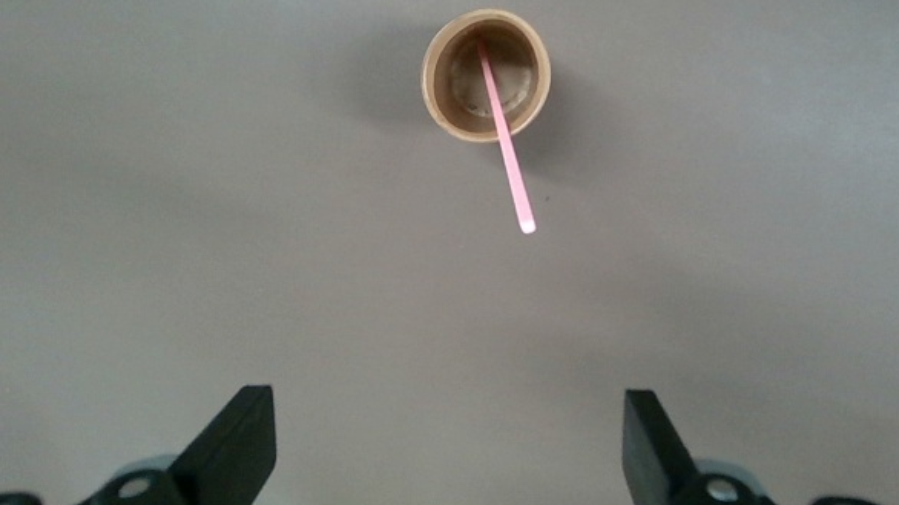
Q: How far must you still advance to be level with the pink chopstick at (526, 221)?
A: ~16.3 centimetres
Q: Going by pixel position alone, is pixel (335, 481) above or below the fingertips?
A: below
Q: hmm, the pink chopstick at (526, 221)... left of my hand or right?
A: right
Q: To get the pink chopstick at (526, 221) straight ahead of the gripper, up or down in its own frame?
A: up
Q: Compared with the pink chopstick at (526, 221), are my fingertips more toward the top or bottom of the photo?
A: bottom
